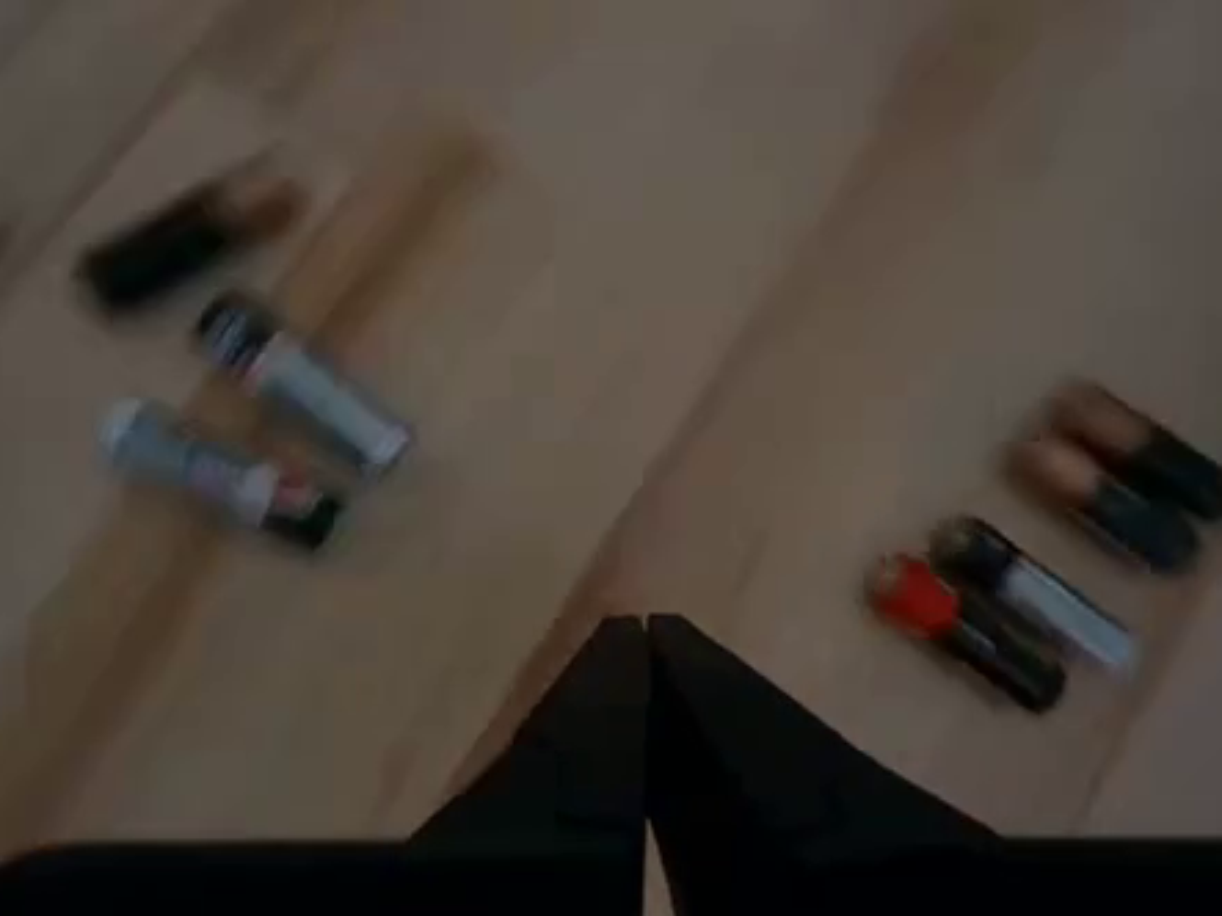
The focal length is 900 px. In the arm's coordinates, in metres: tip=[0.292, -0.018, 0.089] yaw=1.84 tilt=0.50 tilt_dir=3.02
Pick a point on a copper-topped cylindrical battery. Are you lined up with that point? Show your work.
Copper-topped cylindrical battery: at (1135, 445)
Where the gripper would land: (525, 634)
Error right in the picture ≈ 0.145 m
Error up in the picture ≈ 0.043 m
Picture right, in the arm's axes = (cos(yaw), sin(yaw)) = (cos(1.84), sin(1.84)) = (-0.266, 0.964)
Picture up, in the arm's axes = (-sin(yaw), cos(yaw)) = (-0.964, -0.266)
Move = error right · picture right + error up · picture up = 0.145 · (-0.266, 0.964) + 0.043 · (-0.964, -0.266) = (-0.080, 0.128) m
New position = tip + move = (0.292, -0.018) + (-0.080, 0.128) = (0.212, 0.110) m
Distance to move = √((-0.080)² + 0.128²) = 0.151 m
Lined up (within 0.02 m)? 0.151 ≥ 0.02, so no
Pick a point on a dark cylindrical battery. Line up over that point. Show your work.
Dark cylindrical battery: at (980, 561)
Where the gripper would land: (525, 634)
Error right in the picture ≈ 0.103 m
Error up in the picture ≈ 0.015 m
Picture right, in the arm's axes = (cos(yaw), sin(yaw)) = (cos(1.84), sin(1.84)) = (-0.266, 0.964)
Picture up, in the arm's axes = (-sin(yaw), cos(yaw)) = (-0.964, -0.266)
Move = error right · picture right + error up · picture up = 0.103 · (-0.266, 0.964) + 0.015 · (-0.964, -0.266) = (-0.042, 0.095) m
New position = tip + move = (0.292, -0.018) + (-0.042, 0.095) = (0.250, 0.077) m
Distance to move = √((-0.042)² + 0.095²) = 0.104 m
Lined up before moving (within 0.02 m)? 0.104 ≥ 0.02, so no
